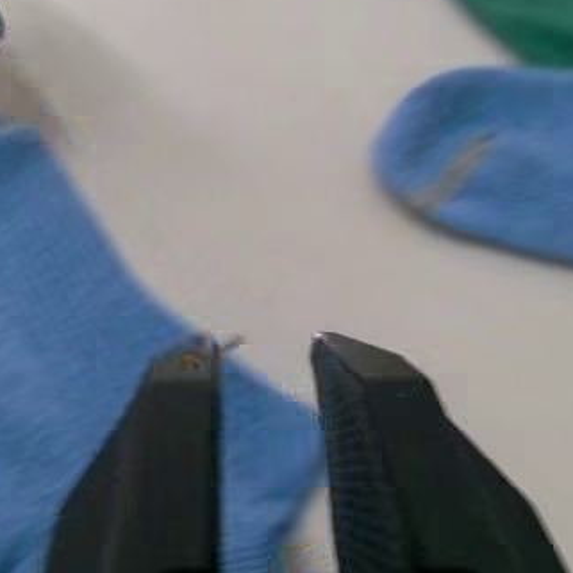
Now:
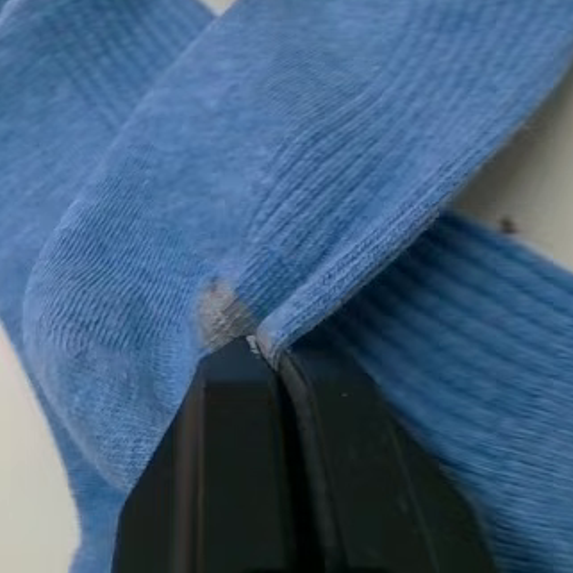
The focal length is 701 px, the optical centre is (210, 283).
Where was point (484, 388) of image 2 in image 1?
hidden
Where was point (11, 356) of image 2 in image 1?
out of view
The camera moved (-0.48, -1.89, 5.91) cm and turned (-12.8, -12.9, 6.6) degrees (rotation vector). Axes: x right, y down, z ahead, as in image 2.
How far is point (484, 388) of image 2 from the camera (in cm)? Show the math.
Same point in image 1: hidden, so can't triangulate
Estimated depth ≈ 9.4 cm
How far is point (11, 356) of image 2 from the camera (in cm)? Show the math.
Same point in image 1: out of view, so can't triangulate
Estimated depth ≈ 13.7 cm
